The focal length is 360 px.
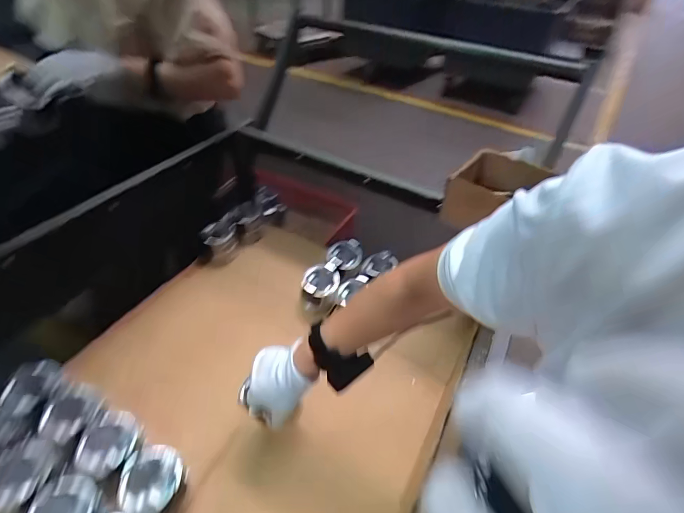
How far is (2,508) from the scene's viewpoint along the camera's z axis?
1.659ft

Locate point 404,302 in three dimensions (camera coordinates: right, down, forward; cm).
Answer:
(7.6, 5.6, 43.6)

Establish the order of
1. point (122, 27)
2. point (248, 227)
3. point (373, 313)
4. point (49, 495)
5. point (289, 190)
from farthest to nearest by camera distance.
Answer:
point (289, 190) > point (248, 227) > point (122, 27) > point (49, 495) > point (373, 313)

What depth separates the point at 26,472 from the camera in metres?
0.53

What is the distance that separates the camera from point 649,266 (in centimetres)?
16.8

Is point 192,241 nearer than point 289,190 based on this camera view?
Yes

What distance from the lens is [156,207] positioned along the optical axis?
964 mm

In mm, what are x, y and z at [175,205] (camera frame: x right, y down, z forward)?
(-452, -138, 979)

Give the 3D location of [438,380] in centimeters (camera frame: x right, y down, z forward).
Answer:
(20.4, 26.2, 76.2)

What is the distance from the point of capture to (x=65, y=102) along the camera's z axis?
74.9 centimetres

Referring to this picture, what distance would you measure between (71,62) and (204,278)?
1.650 feet

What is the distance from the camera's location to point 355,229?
1516 mm

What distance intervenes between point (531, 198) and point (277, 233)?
31.92 inches

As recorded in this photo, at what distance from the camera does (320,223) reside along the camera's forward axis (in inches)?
65.14

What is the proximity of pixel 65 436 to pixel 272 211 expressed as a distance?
112.2 cm

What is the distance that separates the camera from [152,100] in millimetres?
790

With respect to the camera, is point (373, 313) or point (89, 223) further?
point (89, 223)

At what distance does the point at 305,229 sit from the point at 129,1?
1.08m

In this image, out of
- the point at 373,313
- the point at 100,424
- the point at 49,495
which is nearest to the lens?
the point at 373,313

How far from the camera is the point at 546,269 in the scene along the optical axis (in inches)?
8.28

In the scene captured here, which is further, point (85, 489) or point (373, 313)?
point (85, 489)

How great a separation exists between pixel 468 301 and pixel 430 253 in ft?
0.40

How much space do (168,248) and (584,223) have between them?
1110mm
